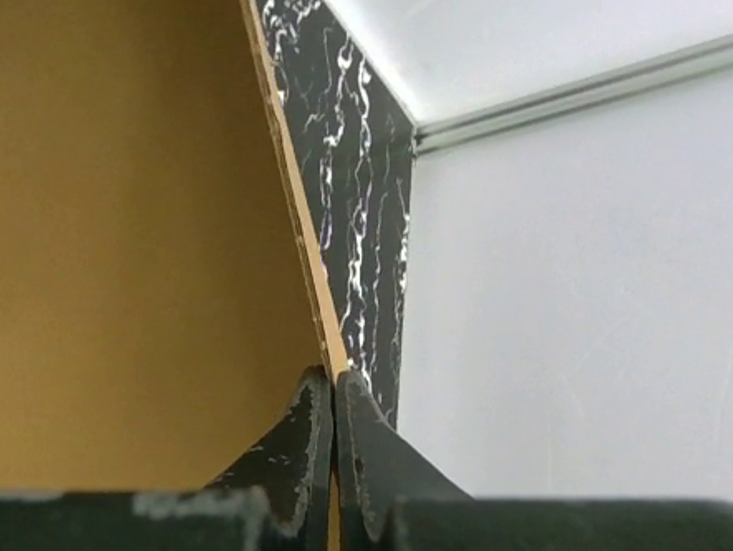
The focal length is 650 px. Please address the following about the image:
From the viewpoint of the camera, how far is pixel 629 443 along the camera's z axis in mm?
594

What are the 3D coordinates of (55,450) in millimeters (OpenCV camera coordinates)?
(-106, 59, 213)

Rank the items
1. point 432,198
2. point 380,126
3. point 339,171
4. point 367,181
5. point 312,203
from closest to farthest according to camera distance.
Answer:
point 312,203 → point 339,171 → point 367,181 → point 380,126 → point 432,198

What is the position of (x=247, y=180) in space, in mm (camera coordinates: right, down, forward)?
(-34, -28, 188)

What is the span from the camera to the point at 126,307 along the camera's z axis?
0.199 m

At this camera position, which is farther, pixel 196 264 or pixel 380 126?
pixel 380 126

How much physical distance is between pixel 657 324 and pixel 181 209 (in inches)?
21.78

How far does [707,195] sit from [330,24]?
41.2 cm

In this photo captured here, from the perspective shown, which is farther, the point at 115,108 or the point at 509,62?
the point at 509,62

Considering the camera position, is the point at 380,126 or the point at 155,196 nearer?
the point at 155,196

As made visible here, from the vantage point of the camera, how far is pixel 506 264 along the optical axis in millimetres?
737

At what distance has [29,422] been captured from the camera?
211mm

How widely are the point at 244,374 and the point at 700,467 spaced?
0.502 metres

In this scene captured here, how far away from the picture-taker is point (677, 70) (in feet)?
2.363

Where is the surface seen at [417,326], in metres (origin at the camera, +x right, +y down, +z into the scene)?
(0.058, 0.059, 0.757)

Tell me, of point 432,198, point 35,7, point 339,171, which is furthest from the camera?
point 432,198

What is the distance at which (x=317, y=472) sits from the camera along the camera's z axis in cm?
8.7

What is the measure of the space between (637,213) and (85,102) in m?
0.619

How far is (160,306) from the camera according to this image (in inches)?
7.82

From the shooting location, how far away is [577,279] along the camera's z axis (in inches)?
27.12

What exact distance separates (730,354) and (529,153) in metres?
0.321

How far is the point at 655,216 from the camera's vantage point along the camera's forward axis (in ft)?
2.222

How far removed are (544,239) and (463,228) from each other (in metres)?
0.101
